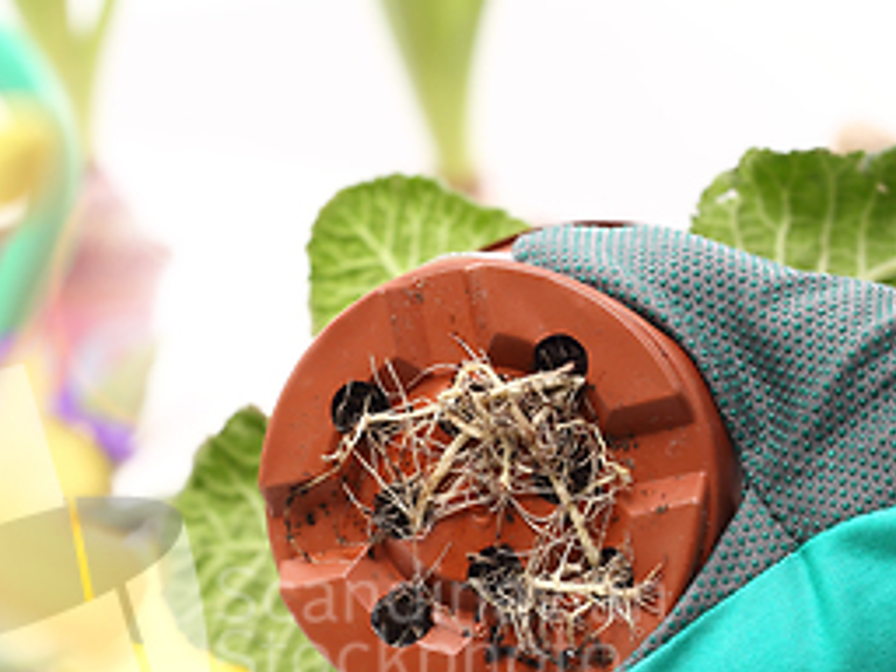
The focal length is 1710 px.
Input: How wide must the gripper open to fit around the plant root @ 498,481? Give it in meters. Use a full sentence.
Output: Measured across, the plant root @ 498,481 comes to 0.051 meters.
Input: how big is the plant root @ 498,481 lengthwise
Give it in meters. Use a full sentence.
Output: Along its longest axis, the plant root @ 498,481 measures 0.073 meters.
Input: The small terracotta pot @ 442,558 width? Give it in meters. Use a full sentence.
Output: Width-wise, the small terracotta pot @ 442,558 comes in at 0.093 meters.
